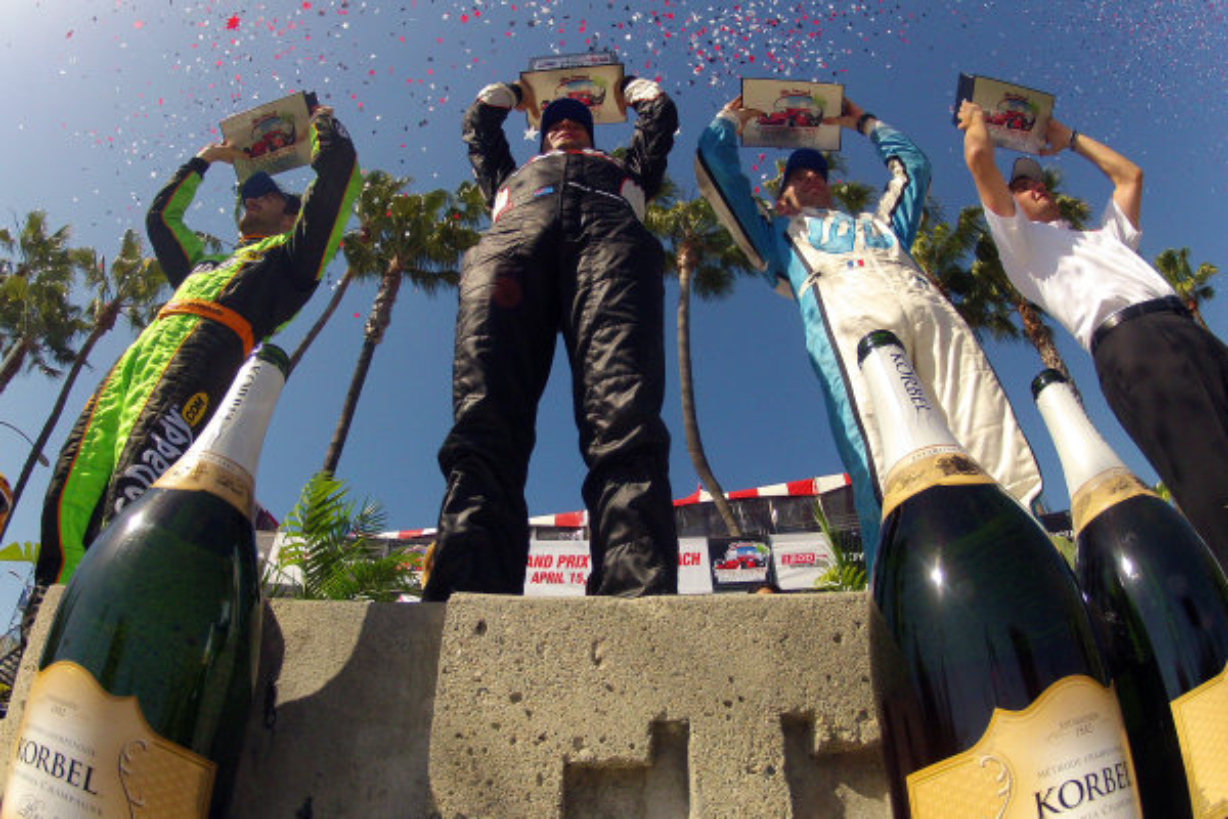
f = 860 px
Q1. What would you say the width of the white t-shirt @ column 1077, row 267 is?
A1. 0.58m

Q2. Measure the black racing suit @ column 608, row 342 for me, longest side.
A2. 1.36m

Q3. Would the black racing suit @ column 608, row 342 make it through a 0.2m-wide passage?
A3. No

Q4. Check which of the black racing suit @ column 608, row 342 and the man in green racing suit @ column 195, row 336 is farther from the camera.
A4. The man in green racing suit

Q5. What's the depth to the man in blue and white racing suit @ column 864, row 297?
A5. 2.54m

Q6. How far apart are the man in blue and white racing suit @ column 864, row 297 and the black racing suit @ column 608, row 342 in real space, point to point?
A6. 0.84m

